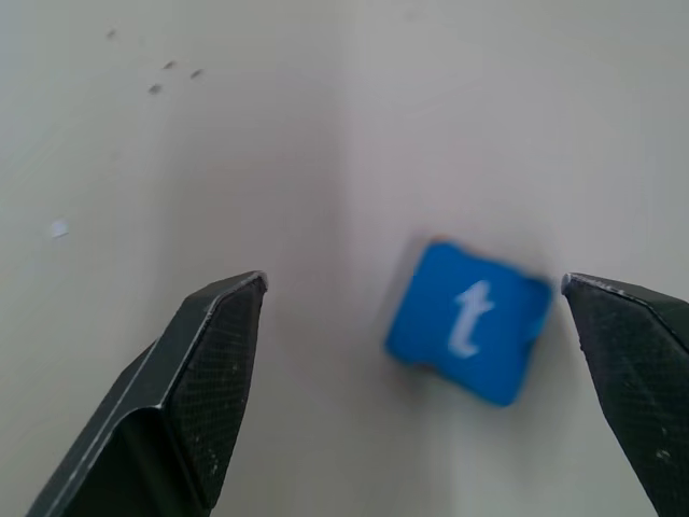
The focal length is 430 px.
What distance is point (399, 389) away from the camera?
0.107 m

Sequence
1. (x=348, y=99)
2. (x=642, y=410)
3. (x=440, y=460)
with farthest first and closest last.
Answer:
1. (x=348, y=99)
2. (x=440, y=460)
3. (x=642, y=410)

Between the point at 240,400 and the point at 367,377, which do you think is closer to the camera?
the point at 240,400

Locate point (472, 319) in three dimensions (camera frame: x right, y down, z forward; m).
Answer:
(0.033, 0.015, 0.105)

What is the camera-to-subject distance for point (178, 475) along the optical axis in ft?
0.202

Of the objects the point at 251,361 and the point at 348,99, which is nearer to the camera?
the point at 251,361

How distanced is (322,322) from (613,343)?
6.5cm

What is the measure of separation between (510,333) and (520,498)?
3.8 cm

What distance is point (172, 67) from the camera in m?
0.144

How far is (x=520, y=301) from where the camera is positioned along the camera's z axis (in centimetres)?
10.7

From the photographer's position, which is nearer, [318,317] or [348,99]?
[318,317]

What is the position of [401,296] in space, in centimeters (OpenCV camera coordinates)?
(1.7, 1.1, 11.7)

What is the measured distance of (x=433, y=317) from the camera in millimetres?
107

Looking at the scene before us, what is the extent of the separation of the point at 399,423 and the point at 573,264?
6.6cm

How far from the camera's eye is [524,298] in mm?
107

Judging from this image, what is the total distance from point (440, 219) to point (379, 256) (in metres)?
0.022

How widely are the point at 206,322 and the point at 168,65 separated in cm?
11.2

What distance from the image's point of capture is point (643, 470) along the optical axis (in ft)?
0.234

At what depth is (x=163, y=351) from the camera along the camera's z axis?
66mm

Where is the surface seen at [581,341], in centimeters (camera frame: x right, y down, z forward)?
(5.4, 1.8, 9.2)

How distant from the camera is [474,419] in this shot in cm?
10.5

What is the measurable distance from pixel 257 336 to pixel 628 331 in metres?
0.079

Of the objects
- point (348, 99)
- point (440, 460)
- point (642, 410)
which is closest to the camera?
point (642, 410)
